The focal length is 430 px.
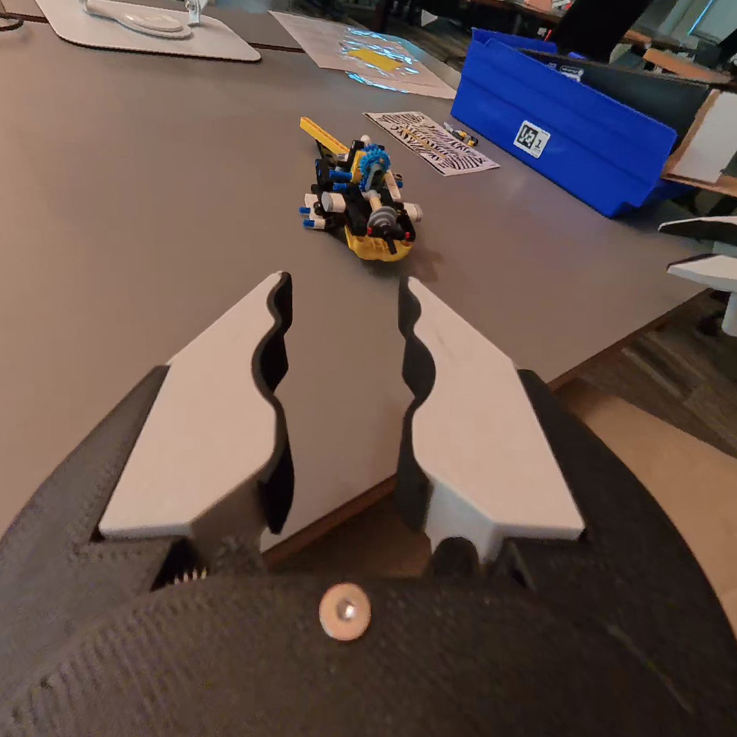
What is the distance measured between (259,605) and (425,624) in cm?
2.0

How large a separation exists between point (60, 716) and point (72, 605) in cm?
1.4

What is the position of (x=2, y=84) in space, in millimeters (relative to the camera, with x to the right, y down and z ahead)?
(-295, -230, 307)

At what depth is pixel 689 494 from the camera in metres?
0.302

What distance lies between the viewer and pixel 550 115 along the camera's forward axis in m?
0.473

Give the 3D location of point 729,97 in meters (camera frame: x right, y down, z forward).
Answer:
(0.352, -0.268, 0.401)

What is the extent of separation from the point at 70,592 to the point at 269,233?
0.866 feet

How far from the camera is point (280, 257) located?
0.906 ft

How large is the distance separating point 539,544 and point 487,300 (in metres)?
0.266

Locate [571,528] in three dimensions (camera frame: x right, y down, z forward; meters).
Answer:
(0.030, 0.023, 0.068)

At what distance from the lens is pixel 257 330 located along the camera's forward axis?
4.06 inches

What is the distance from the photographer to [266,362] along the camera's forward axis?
0.099 m

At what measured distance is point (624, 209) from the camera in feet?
1.627

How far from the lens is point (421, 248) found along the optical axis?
33.2 cm

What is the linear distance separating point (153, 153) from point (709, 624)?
38.3 centimetres

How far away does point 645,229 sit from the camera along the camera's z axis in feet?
1.617

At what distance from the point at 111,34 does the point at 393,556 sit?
582 mm

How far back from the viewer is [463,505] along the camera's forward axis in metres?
0.070
